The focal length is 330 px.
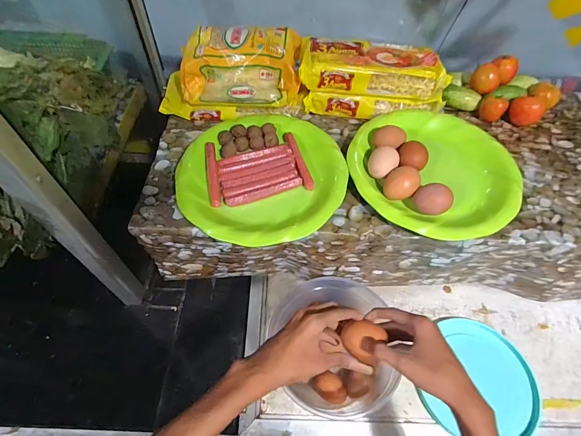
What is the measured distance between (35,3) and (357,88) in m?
0.635

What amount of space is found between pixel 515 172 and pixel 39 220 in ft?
2.021

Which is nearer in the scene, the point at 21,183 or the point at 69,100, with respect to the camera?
the point at 21,183

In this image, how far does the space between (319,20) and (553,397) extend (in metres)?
0.840

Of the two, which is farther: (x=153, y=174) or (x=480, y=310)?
(x=480, y=310)

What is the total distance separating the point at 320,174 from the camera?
0.480 meters

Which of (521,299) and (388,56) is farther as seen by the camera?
(521,299)

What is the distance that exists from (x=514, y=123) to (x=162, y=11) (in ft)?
2.157

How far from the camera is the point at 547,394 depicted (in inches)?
21.65

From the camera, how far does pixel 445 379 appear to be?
0.344m

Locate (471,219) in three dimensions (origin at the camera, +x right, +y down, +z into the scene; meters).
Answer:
(0.240, 0.002, 0.446)

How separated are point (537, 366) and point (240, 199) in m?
0.572

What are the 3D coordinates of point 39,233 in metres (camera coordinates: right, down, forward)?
(-0.288, 0.018, 0.377)

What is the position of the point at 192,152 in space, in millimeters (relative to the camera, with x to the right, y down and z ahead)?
(-149, -99, 499)

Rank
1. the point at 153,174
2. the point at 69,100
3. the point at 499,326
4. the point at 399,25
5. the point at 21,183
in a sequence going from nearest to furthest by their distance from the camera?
the point at 21,183 < the point at 69,100 < the point at 153,174 < the point at 499,326 < the point at 399,25

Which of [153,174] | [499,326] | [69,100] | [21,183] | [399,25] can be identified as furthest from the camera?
[399,25]

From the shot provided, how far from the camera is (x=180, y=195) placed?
0.454 meters

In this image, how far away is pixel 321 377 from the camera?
51.8cm

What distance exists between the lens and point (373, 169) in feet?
1.560

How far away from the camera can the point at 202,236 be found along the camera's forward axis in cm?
45.5

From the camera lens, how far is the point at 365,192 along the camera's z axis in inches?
18.16

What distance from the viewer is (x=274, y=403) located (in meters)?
0.518

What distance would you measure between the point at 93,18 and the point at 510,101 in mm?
814
